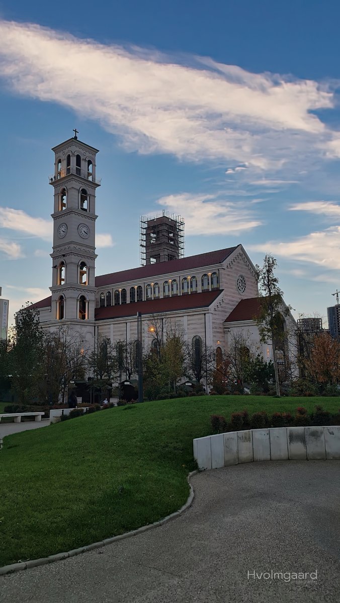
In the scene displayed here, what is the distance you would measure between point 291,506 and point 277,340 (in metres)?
31.4

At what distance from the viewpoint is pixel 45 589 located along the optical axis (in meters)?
6.64

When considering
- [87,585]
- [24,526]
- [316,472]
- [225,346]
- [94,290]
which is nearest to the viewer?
[87,585]

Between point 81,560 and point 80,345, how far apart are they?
6062 cm

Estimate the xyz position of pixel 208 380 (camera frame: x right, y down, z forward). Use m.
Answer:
(4.74, 9.77, 50.62)

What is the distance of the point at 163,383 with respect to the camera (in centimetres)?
4053

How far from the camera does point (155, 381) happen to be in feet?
140

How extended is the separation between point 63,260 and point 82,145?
20.0 metres

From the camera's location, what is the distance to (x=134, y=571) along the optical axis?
7152 mm

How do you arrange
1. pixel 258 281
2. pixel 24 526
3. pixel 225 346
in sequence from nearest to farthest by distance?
pixel 24 526, pixel 258 281, pixel 225 346

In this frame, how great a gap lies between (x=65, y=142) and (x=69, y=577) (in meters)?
72.2

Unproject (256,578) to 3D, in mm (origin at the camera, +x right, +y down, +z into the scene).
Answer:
(1449, 4650, 6895)

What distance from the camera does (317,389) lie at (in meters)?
29.7

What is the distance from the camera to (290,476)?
13.1 meters

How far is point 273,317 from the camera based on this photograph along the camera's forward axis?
30234 mm

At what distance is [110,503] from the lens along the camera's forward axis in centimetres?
998

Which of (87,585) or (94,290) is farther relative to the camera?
(94,290)

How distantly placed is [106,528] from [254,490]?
4.84 metres

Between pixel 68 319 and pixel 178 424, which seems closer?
pixel 178 424

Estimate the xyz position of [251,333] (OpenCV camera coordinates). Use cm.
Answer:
(1087, 434, 5494)

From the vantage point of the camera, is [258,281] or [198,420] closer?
[198,420]

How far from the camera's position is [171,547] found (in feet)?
26.4

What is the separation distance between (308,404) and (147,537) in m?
13.5
